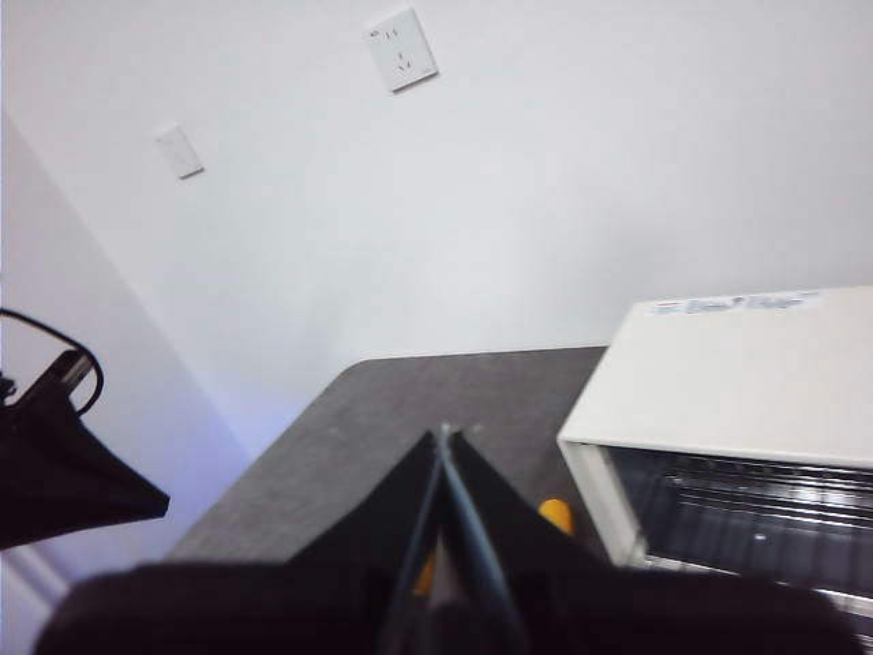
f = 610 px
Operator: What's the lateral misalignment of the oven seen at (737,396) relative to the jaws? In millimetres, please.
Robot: right: 218
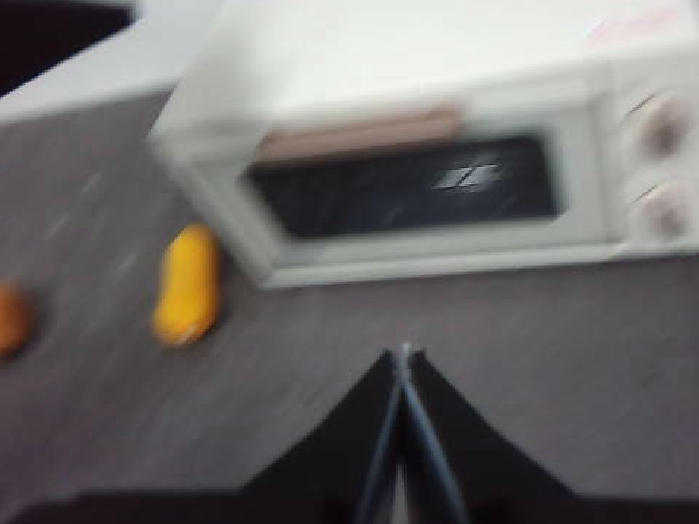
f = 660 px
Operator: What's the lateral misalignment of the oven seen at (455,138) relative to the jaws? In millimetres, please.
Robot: right: 29
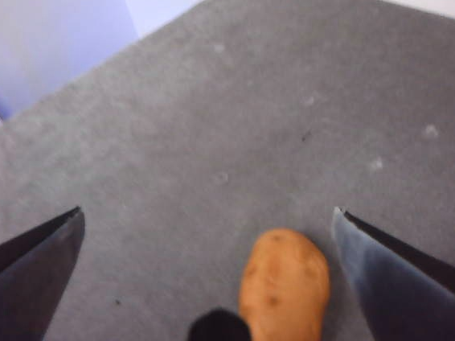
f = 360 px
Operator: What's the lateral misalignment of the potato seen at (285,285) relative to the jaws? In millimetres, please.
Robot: right: 48
